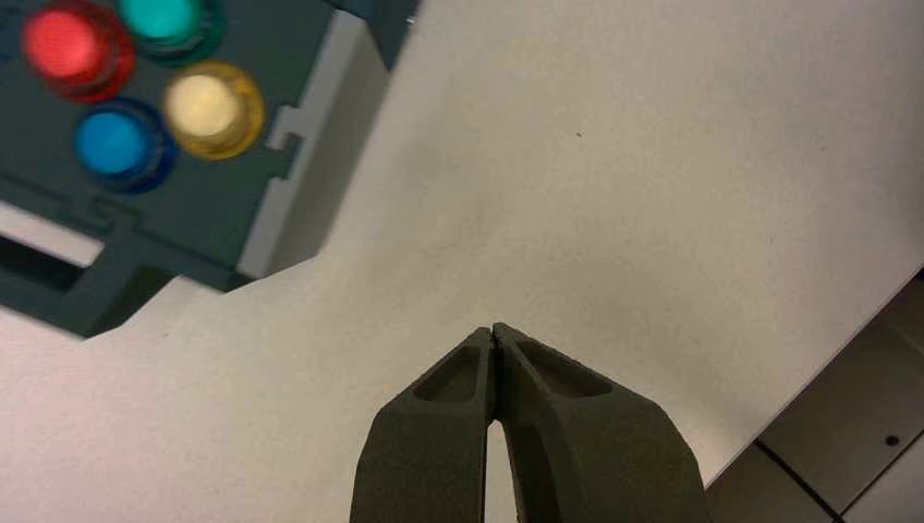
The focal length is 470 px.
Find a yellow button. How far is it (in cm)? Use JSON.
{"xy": [213, 102], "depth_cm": 15.4}
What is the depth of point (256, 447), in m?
0.272
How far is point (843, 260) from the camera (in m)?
0.270
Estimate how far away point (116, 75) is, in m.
0.156
